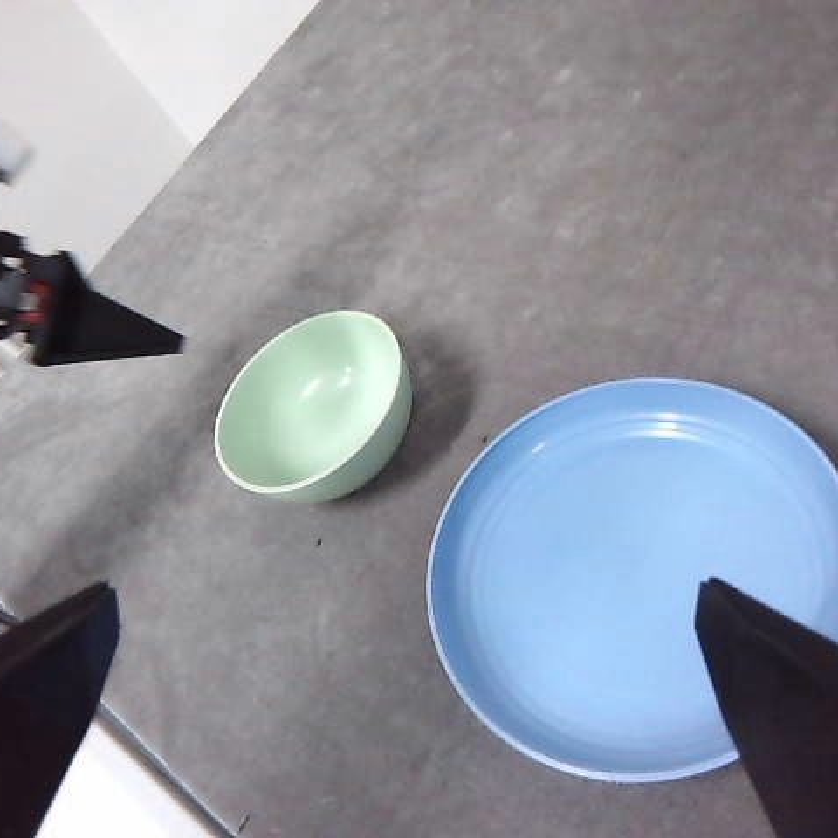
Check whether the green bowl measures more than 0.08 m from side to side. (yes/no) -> yes
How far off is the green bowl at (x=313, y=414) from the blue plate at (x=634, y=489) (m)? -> approximately 0.239 m
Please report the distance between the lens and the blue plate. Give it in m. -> approximately 0.405 m
